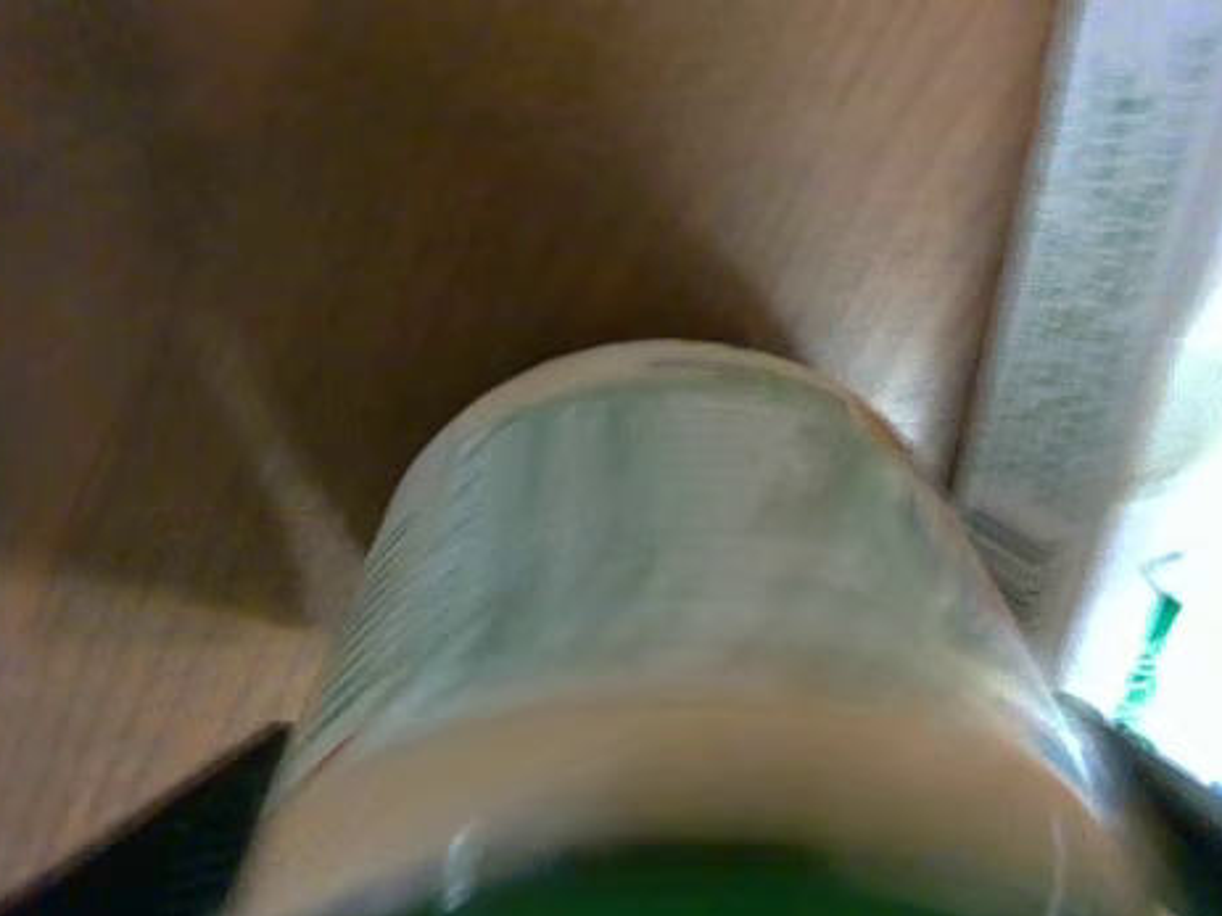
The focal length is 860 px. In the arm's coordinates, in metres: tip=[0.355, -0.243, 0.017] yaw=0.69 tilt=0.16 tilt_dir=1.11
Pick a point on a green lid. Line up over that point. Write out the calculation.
Green lid: at (661, 904)
Going straight down, the gripper lands at: (623, 648)
Gap right in the picture ≈ -0.004 m
Gap up in the picture ≈ 0.023 m (measured in the arm's xy plane; from this camera angle, the point appears below the landing spot)
Picture right, in the arm's axes = (cos(yaw), sin(yaw)) = (cos(0.69), sin(0.69)) = (0.771, 0.637)
Picture up, in the arm's axes = (-sin(yaw), cos(yaw)) = (-0.637, 0.771)
Move = gap right * picture right + gap up * picture up = -0.004 * (0.771, 0.637) + 0.023 * (-0.637, 0.771) = (-0.018, 0.015) m
Target = tip + move = (0.355, -0.243) + (-0.018, 0.015) = (0.337, -0.228) m
Distance to move = sqrt((-0.018)^2 + 0.015^2) = 0.023 m
Lined up before the move (within 0.02 m)? 0.023 >= 0.02, so no
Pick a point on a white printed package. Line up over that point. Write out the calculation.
White printed package: at (1189, 373)
Going straight down, the gripper lands at: (623, 648)
Gap right in the picture ≈ 0.058 m
Gap up in the picture ≈ 0.044 m
Picture right, in the arm's axes = (cos(yaw), sin(yaw)) = (cos(0.69), sin(0.69)) = (0.771, 0.637)
Picture up, in the arm's axes = (-sin(yaw), cos(yaw)) = (-0.637, 0.771)
Move = gap right * picture right + gap up * picture up = 0.058 * (0.771, 0.637) + 0.044 * (-0.637, 0.771) = (0.017, 0.071) m
Target = tip + move = (0.355, -0.243) + (0.017, 0.071) = (0.372, -0.172) m
Distance to move = sqrt(0.017^2 + 0.071^2) = 0.073 m
Lined up before the move (within 0.02 m)? 0.073 >= 0.02, so no
